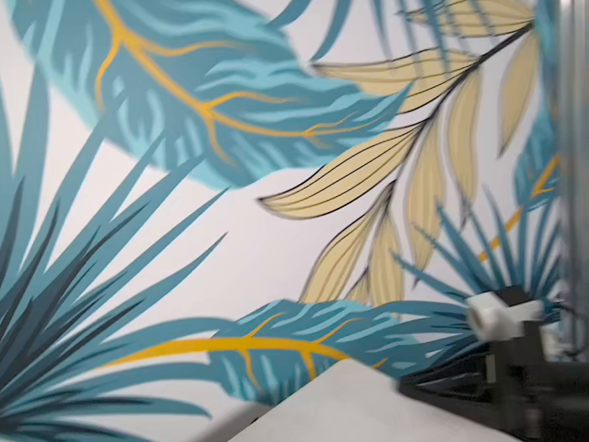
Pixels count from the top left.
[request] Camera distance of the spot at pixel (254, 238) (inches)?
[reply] 19.8 in
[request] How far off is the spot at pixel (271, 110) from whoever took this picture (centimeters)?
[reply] 51.9 cm
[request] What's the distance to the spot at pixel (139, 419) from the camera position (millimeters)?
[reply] 419 mm
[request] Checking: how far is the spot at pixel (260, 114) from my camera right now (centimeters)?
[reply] 51.1 cm
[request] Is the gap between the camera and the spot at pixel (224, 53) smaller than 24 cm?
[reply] No
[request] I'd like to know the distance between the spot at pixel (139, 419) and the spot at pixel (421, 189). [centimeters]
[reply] 46.5 cm
